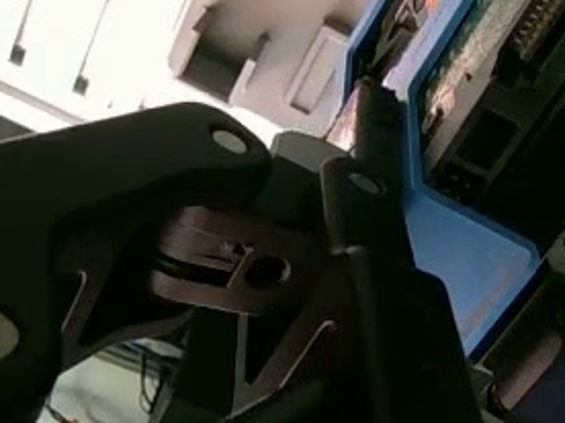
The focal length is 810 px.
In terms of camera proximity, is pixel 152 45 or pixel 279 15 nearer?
pixel 279 15

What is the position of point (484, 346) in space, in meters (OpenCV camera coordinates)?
(0.035, 0.023, 0.137)

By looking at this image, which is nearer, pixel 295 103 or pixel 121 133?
pixel 121 133

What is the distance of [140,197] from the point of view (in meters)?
0.099

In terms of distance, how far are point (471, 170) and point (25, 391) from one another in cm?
8.5

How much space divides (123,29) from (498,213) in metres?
0.394

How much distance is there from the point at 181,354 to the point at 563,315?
1.251 meters

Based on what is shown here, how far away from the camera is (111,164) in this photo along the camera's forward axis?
0.101 m

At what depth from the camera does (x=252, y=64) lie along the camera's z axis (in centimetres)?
44.4

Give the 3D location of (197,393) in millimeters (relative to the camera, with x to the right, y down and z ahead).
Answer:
(-127, 280, 1266)

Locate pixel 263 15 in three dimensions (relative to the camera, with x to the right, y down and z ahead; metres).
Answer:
(-0.010, -0.111, 0.467)

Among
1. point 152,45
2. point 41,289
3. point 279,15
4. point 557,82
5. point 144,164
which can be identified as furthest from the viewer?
point 152,45

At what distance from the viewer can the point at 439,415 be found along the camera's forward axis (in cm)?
8.0

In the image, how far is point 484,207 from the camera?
13.6 centimetres

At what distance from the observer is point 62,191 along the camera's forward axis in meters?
0.094

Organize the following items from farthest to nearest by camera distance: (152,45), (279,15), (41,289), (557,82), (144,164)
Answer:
(152,45)
(279,15)
(557,82)
(144,164)
(41,289)

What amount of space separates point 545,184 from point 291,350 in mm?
55

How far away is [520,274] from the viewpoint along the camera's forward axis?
12.6cm

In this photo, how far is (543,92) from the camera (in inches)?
4.99

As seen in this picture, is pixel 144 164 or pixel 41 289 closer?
pixel 41 289

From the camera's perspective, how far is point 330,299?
100mm

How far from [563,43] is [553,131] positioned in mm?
14

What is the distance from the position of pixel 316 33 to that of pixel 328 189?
36.3 cm
